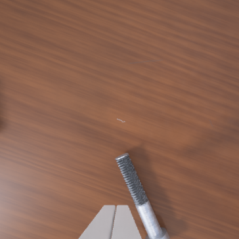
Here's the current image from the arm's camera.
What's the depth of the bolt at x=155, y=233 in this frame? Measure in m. 0.182 metres
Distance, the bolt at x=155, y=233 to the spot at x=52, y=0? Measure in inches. 8.1 inches
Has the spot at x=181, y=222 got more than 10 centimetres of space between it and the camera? yes
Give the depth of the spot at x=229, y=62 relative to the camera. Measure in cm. 19.0 centimetres
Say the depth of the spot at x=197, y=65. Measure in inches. 7.5 inches
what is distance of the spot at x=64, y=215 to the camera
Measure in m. 0.200 metres
